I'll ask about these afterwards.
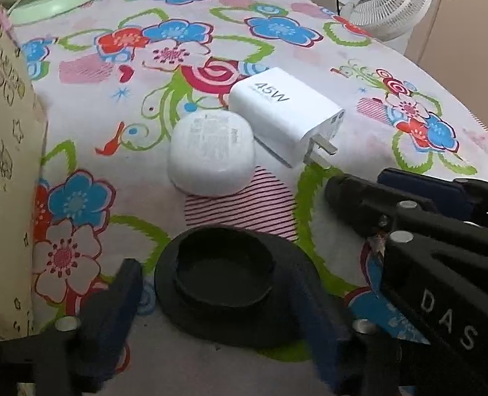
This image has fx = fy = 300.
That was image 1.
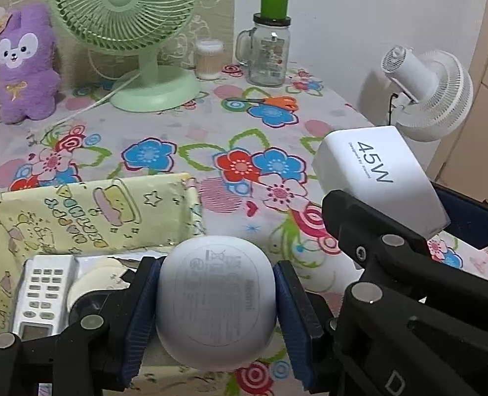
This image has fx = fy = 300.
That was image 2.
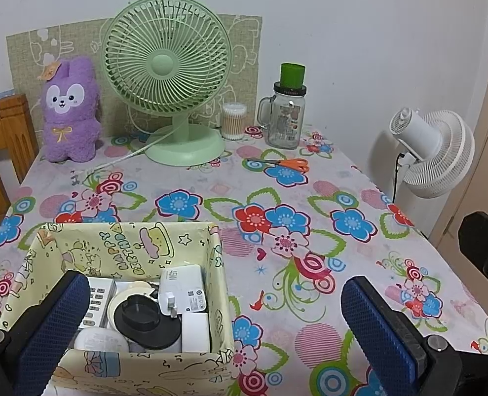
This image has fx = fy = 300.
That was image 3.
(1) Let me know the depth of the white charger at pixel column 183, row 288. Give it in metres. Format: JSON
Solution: {"value_m": 0.292}
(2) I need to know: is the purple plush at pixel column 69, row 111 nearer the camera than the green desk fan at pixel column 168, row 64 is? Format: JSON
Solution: {"value": false}
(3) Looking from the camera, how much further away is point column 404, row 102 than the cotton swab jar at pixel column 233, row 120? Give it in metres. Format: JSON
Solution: {"value_m": 0.220}
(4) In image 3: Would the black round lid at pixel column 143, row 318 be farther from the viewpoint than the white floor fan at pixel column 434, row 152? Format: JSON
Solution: {"value": false}
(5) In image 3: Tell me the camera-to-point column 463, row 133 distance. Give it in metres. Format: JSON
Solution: {"value_m": 0.689}
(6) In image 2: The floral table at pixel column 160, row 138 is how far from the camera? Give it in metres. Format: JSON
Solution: {"value_m": 0.425}
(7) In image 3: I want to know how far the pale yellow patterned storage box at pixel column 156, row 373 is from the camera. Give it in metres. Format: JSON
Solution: {"value_m": 0.188}
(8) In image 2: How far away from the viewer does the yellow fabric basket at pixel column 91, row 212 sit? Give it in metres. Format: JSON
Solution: {"value_m": 0.226}
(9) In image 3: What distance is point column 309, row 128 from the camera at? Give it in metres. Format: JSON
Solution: {"value_m": 0.785}
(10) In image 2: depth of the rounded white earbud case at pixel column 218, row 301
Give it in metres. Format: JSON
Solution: {"value_m": 0.100}
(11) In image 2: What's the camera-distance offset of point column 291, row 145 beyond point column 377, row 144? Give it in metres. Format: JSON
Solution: {"value_m": 0.308}
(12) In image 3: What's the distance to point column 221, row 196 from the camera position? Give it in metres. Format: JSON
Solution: {"value_m": 0.513}
